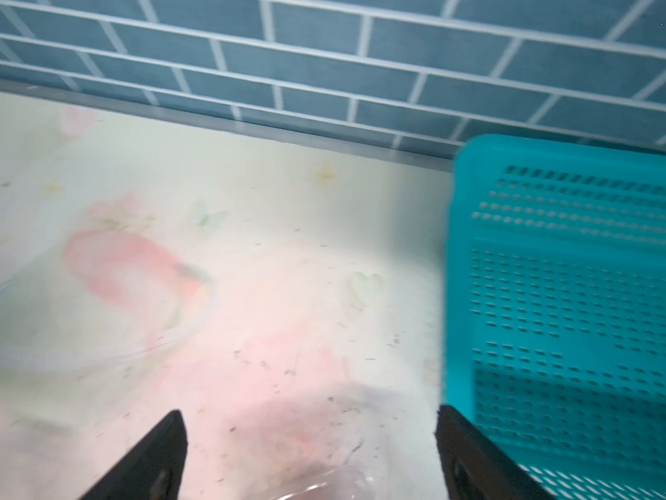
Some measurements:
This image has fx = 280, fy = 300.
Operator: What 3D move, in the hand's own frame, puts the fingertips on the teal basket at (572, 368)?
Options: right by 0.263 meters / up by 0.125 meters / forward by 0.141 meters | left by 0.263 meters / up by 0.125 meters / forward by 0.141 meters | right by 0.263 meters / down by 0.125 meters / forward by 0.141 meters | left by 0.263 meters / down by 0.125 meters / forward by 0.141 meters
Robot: right by 0.263 meters / down by 0.125 meters / forward by 0.141 meters
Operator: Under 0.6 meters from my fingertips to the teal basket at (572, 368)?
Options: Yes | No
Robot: Yes
